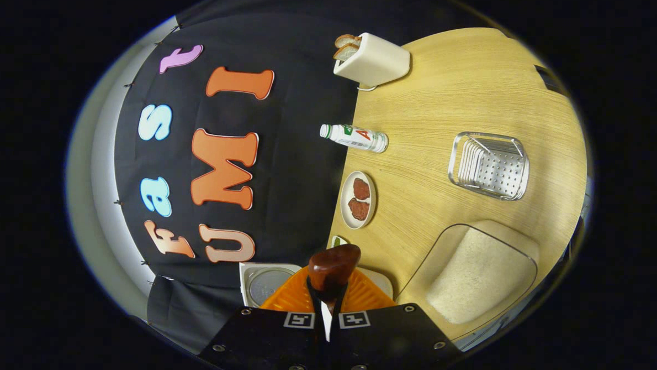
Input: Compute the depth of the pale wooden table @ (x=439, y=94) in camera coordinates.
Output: 26.8 cm
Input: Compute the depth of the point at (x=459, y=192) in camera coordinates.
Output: 24.5 cm
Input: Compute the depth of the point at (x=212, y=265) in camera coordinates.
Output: 83.2 cm
